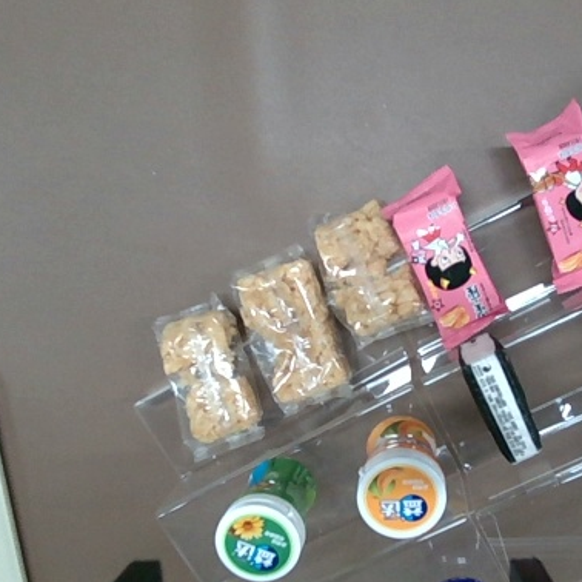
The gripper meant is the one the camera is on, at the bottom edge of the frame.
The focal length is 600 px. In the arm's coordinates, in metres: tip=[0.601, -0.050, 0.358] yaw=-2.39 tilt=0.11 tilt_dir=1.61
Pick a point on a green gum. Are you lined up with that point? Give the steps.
Green gum: at (265, 519)
Spot straight below the gripper: (400, 333)
Error right in the image ≈ -0.079 m
Error up in the image ≈ -0.089 m
Image right, in the arm's axes = (cos(yaw), sin(yaw)) = (cos(-2.39), sin(-2.39)) = (-0.731, -0.683)
Image up, in the arm's axes = (-sin(yaw), cos(yaw)) = (0.683, -0.731)
Move = error right · image right + error up · image up = -0.079 · (-0.731, -0.683) + (-0.089) · (0.683, -0.731) = (-0.003, 0.119) m
New position = tip + move = (0.601, -0.050) + (-0.003, 0.119) = (0.598, 0.069) m
Length of the move = √((-0.003)² + 0.119²) = 0.119 m
Lined up (within 0.02 m)? 0.119 ≥ 0.02, so no
